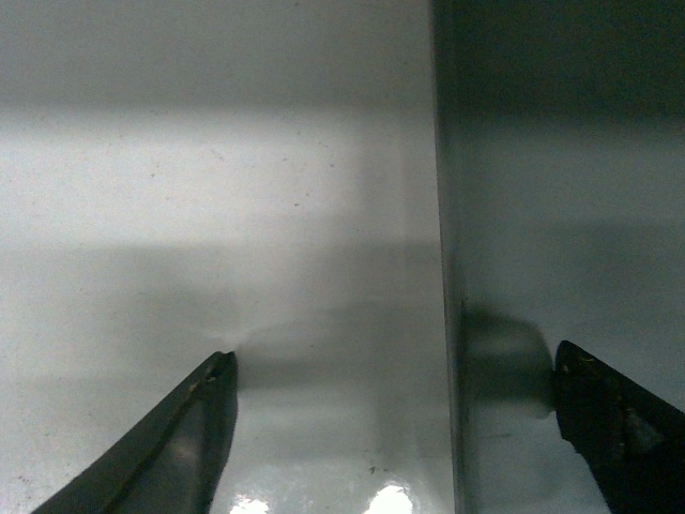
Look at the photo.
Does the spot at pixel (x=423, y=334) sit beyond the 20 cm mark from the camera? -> no
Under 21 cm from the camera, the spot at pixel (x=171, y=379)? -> yes
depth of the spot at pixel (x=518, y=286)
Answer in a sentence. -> It's 10.4 cm away.
